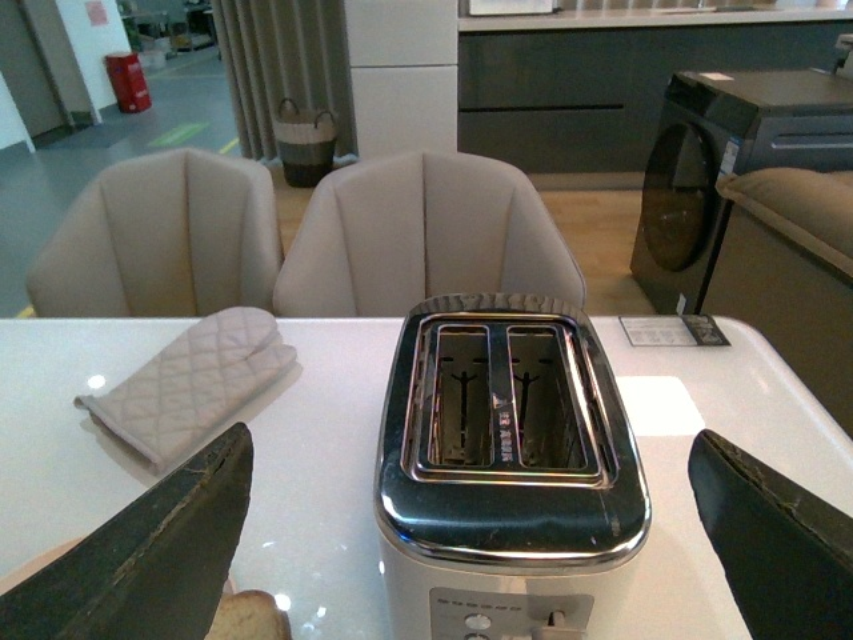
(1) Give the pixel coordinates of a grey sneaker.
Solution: No grey sneaker visible
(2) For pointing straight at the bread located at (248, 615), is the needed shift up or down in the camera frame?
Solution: Down
